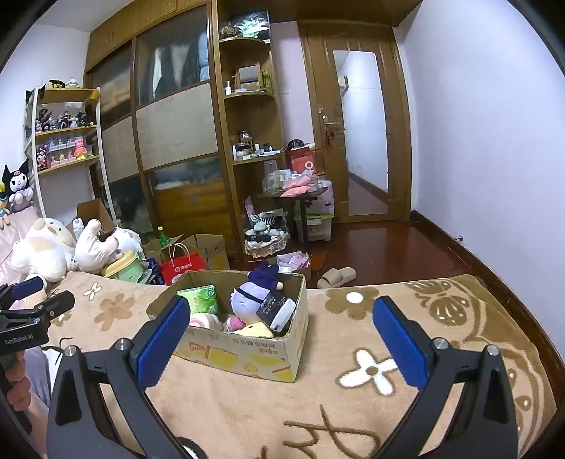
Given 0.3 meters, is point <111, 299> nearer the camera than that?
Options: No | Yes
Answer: No
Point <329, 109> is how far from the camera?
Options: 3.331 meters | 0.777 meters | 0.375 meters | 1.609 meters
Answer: 1.609 meters
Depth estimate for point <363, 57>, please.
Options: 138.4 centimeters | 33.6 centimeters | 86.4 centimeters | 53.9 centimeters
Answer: 138.4 centimeters
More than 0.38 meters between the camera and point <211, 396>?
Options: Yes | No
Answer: No
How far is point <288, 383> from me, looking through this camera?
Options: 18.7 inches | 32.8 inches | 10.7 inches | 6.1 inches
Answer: 10.7 inches
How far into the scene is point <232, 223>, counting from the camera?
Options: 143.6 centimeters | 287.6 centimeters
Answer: 143.6 centimeters
